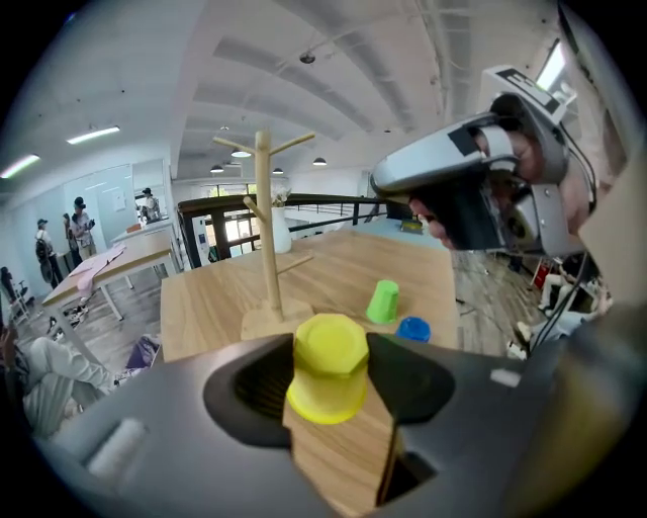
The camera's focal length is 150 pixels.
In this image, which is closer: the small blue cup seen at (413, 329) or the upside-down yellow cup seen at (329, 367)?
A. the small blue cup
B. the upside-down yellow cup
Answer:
B
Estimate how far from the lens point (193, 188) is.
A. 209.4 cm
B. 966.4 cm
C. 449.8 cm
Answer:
C
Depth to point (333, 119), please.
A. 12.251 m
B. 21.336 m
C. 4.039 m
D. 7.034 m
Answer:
C
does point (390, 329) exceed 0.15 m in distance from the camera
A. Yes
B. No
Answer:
A
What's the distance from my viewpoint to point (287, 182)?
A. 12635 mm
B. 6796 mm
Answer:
B
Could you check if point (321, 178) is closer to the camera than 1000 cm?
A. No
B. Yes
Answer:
B
